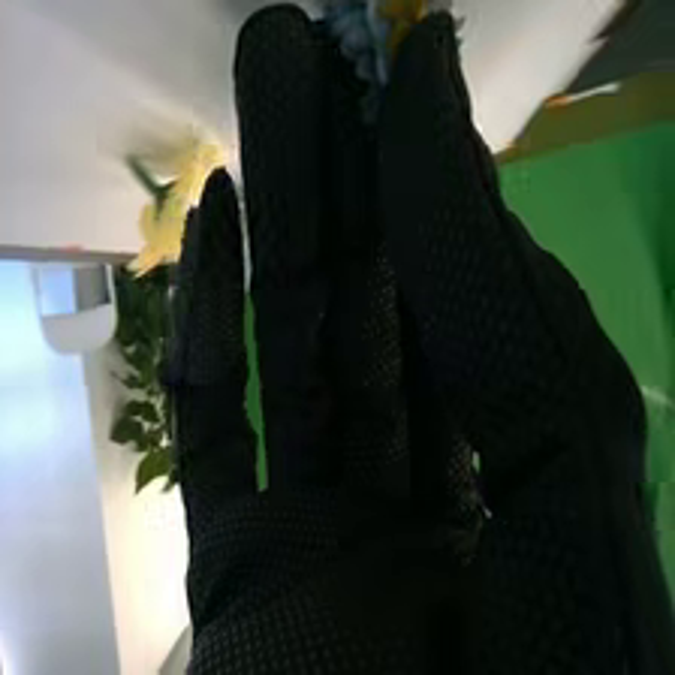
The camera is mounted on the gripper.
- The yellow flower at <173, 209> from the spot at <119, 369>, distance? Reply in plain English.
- Best guess: 9.7 ft.
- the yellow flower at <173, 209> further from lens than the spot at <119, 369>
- No.
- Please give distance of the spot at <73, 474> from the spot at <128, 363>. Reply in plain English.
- Around 1.8 ft, point to point.
